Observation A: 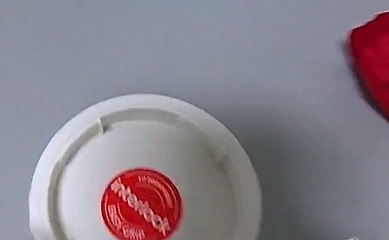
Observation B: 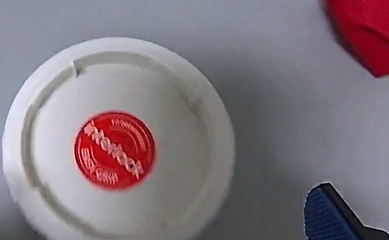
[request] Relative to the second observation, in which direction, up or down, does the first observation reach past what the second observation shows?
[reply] up
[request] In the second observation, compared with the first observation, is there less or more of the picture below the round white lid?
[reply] more
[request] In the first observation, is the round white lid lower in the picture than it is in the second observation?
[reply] yes
